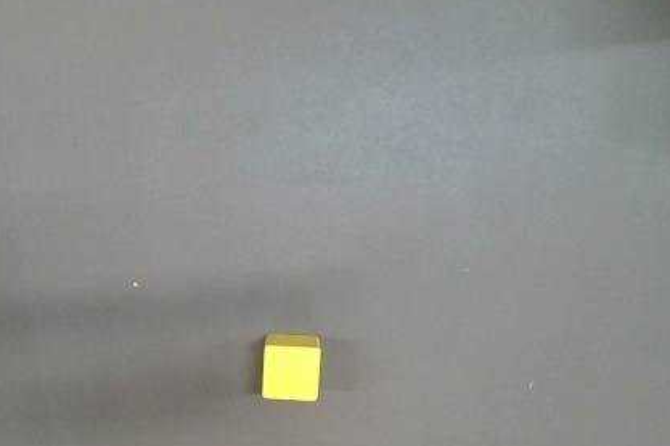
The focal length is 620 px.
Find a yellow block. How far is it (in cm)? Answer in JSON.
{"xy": [290, 355], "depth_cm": 54.4}
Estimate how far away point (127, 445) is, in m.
0.620
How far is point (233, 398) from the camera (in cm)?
60.8
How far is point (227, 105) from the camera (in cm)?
56.7
